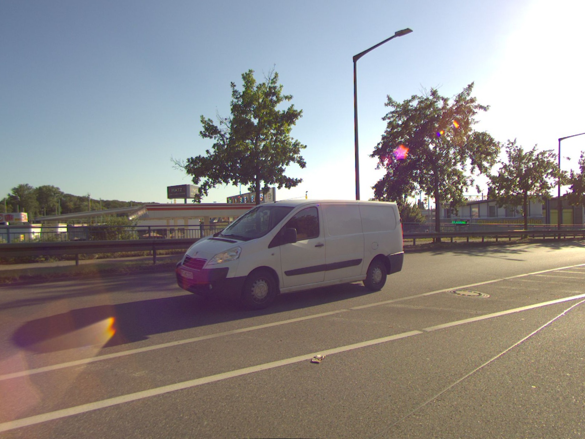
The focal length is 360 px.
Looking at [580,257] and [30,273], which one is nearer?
[30,273]

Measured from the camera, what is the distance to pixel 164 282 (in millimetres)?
7984

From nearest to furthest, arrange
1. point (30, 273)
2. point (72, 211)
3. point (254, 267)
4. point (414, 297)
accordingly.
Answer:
point (254, 267) → point (414, 297) → point (30, 273) → point (72, 211)

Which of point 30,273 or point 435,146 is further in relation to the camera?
point 435,146

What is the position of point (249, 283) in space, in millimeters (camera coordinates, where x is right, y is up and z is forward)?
(-763, -1076, 6283)

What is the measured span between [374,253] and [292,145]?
23.8ft

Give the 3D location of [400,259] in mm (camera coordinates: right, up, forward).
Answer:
(2544, -904, 8537)

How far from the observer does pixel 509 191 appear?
2885 centimetres

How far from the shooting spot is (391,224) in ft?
27.5

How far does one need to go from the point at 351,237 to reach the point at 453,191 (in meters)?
15.8

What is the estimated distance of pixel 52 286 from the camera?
285 inches

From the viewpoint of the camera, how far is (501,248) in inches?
758

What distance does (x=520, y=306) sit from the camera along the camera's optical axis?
6740mm

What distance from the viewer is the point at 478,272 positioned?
10654mm

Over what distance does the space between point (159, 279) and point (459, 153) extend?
1737 centimetres

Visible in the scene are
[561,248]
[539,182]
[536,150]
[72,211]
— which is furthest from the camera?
[72,211]

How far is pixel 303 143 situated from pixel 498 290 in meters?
8.42

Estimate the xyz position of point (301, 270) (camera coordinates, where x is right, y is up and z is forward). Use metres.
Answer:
(0.16, -0.89, 6.62)

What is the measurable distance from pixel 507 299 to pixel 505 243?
19094 mm

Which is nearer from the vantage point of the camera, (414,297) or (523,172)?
(414,297)

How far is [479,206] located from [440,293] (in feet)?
179

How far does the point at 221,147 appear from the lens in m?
13.0

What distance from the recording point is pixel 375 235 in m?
7.96
